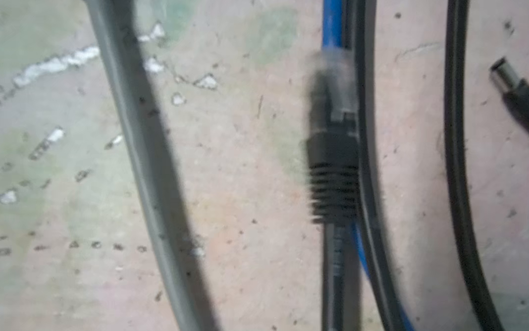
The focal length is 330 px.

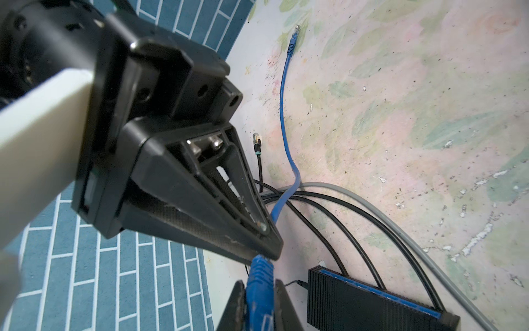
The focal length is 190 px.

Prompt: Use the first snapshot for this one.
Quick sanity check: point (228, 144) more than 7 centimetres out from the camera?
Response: Yes.

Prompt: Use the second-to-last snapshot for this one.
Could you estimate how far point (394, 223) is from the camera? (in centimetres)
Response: 10.2 centimetres.

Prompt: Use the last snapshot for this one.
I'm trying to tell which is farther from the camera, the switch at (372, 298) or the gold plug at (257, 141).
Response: The gold plug.

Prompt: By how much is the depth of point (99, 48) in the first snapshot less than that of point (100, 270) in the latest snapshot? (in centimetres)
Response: 33.9 centimetres.

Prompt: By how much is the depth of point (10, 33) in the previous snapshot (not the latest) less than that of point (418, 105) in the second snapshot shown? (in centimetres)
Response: 8.5 centimetres.

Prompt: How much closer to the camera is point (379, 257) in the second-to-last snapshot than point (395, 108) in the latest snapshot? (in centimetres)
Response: 12.1 centimetres.

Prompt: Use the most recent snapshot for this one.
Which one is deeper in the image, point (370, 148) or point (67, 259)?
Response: Point (67, 259).

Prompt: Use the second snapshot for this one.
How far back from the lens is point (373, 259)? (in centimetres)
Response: 22.4 centimetres.

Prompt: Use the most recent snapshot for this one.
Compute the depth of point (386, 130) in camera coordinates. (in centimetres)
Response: 22.2 centimetres.

